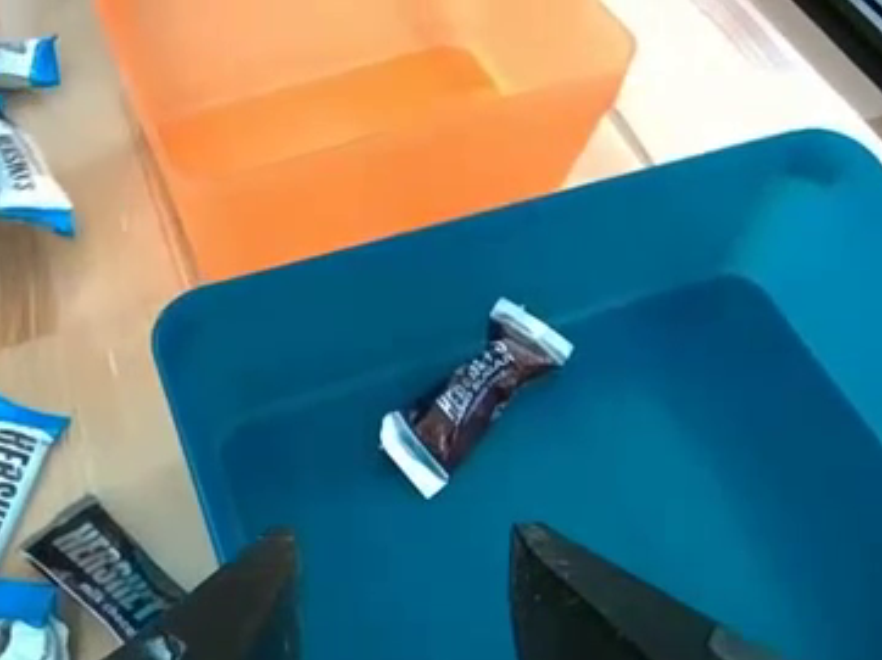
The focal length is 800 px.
forward gap from the fingertips along the approach axis to the teal tray seen at [841, 390]: 7.6 inches
the teal tray seen at [841, 390] left/right from fingers: 7.0 inches to the right
